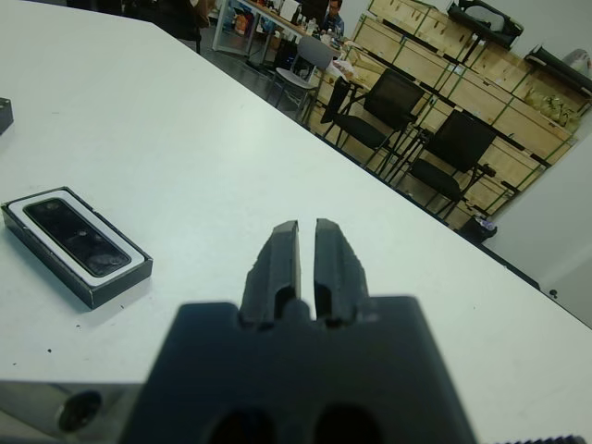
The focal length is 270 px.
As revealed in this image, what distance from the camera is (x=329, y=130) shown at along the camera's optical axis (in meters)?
2.586

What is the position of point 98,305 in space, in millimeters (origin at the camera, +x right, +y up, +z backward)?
(-150, -50, -198)

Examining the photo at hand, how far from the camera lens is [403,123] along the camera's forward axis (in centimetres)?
221.3

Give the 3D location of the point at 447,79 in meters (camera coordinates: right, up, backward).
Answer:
(1.163, 1.299, -2.240)

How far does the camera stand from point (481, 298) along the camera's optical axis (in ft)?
1.463

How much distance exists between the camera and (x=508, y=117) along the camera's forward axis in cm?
205.9

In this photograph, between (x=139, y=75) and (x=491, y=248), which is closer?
(x=139, y=75)

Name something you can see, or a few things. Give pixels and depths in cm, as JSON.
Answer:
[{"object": "seated person", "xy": [330, 17], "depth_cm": 304.1}]

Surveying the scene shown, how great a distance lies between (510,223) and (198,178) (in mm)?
2582

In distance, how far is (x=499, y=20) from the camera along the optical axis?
190.2 cm

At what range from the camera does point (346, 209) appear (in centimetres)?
46.6

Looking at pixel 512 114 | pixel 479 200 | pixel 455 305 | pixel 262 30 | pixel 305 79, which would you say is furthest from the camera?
pixel 262 30

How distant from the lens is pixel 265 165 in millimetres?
457

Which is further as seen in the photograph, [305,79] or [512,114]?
[305,79]

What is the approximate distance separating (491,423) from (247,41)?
4.450m

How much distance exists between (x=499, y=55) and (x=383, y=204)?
2.354 m

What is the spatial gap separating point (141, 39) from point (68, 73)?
1.070ft

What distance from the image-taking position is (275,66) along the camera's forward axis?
3.390m
